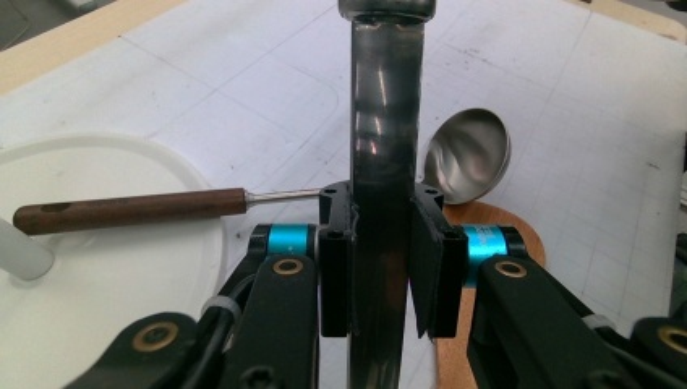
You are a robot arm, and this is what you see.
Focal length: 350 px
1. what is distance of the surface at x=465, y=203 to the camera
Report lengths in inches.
10.0 in, roughly.
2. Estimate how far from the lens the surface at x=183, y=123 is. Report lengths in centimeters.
Approximately 28.6 cm.
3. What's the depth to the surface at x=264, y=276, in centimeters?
The camera is 6.9 cm from the surface at x=264, y=276.
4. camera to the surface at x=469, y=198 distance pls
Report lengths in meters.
I'd say 0.235 m.
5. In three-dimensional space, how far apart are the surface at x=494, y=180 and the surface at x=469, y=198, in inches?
approx 0.8 in
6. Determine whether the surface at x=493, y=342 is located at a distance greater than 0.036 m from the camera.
Yep
